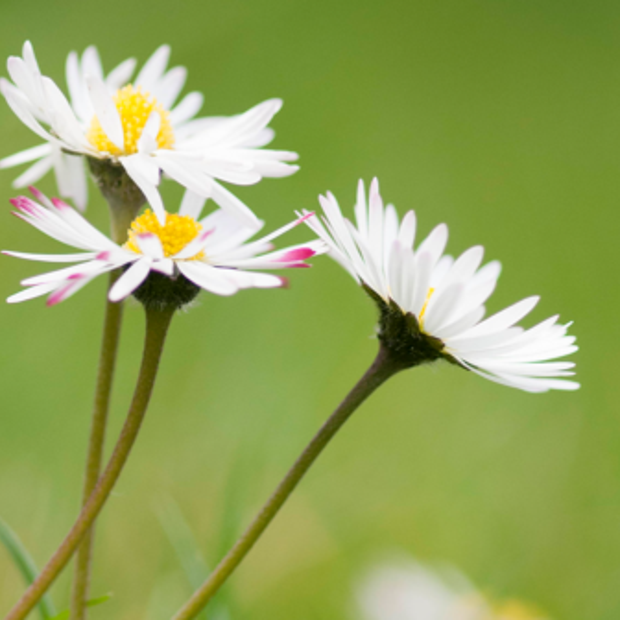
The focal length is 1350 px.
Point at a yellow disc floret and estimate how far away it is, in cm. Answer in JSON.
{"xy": [133, 122], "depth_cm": 11.2}
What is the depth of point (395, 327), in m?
0.10
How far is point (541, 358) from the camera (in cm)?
10.3
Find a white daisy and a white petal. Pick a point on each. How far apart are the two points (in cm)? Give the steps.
White daisy: pixel (157, 251), depth ~ 9.4 cm
White petal: pixel (502, 318), depth ~ 10.3 cm
Gap across the image ~ 2.6 cm
Depth gap = 10.3 - 9.4 = 0.9 cm
Straight-line distance = sqrt(gap across the image**2 + depth gap**2) = sqrt(2.6**2 + 0.9**2) = 2.8 cm
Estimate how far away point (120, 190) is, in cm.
10.8
